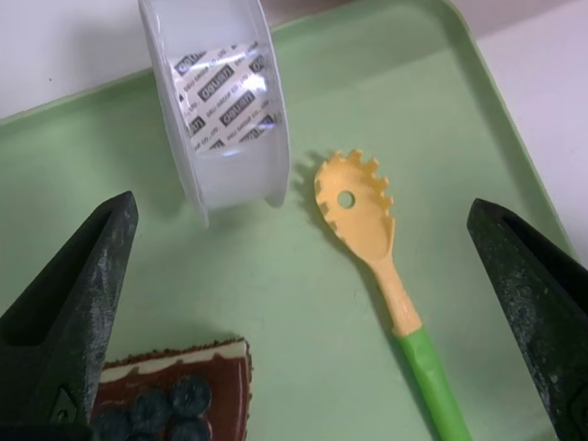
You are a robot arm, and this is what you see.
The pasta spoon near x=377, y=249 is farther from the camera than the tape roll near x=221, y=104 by 9.1 cm.
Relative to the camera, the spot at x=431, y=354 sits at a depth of 23.3 cm.
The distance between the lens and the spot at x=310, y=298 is 23.7 cm.
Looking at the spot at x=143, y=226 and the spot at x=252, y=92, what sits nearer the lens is the spot at x=252, y=92.
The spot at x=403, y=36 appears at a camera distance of 26.8 cm.
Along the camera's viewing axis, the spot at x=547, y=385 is 9.2 cm out.
